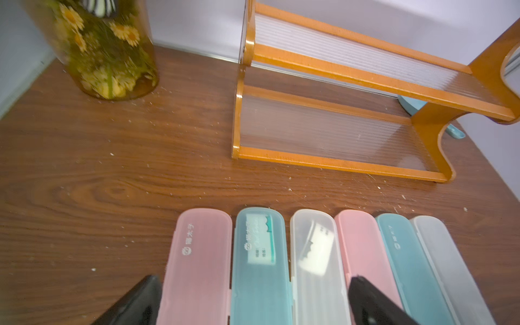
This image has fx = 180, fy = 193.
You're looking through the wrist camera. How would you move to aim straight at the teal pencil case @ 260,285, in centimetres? right by 0.1 cm / down by 13.0 cm
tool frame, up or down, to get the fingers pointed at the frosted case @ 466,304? down
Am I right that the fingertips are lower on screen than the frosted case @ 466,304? no
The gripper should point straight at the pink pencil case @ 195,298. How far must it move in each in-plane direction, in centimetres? left by 7.4 cm / down by 12.3 cm
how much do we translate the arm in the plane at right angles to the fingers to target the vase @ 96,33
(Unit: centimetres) left by 23.5 cm / up by 14.2 cm
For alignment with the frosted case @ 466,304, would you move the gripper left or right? right
